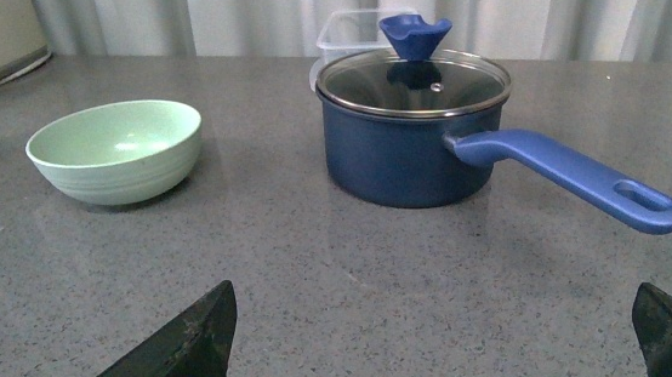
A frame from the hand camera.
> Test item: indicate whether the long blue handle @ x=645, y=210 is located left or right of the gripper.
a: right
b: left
a
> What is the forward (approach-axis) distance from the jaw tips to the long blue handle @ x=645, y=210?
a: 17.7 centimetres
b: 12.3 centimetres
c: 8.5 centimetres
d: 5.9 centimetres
b
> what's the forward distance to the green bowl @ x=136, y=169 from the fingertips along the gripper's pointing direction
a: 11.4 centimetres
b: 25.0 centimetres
b
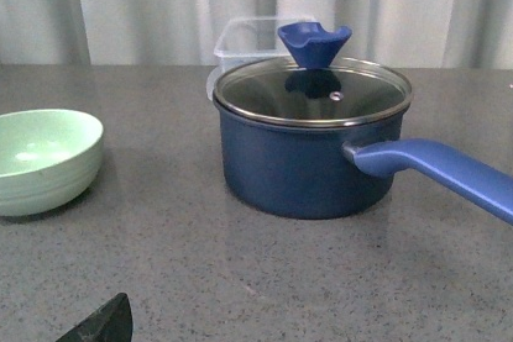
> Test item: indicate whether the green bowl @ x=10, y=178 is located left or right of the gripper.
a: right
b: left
b
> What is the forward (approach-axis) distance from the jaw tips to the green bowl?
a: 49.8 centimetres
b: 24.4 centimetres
b
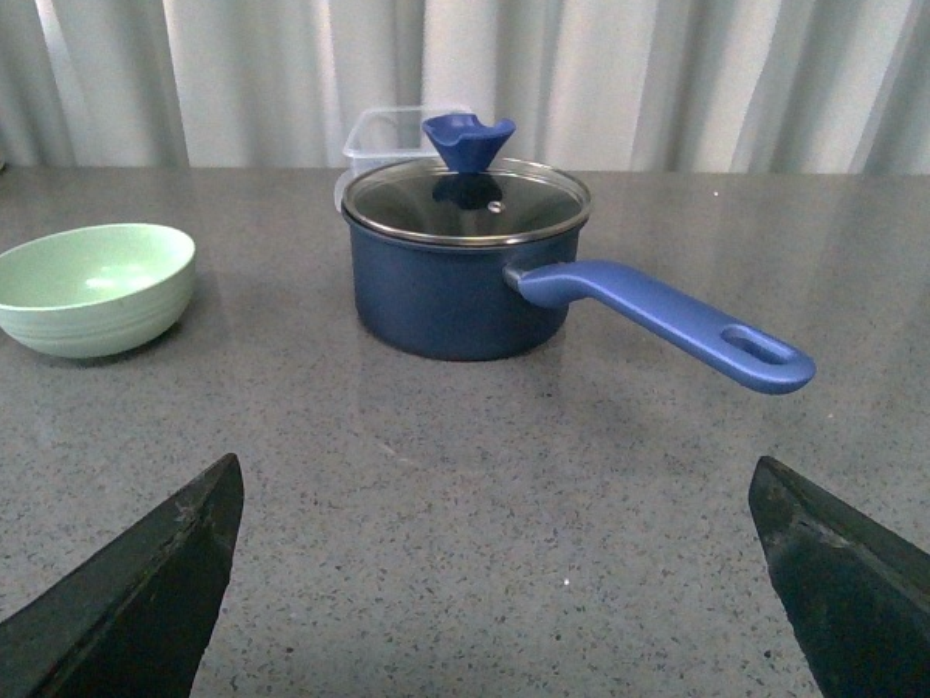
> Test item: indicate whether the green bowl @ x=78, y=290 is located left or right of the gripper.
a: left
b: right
a
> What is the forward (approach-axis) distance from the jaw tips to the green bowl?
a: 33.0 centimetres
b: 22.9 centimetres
a
